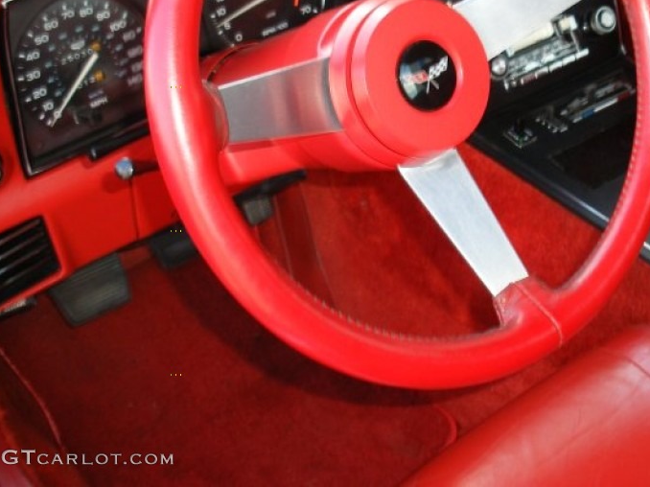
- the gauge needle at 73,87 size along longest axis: 0.063 m
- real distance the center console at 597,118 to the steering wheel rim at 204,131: 0.546 m
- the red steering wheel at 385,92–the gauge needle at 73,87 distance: 0.305 m
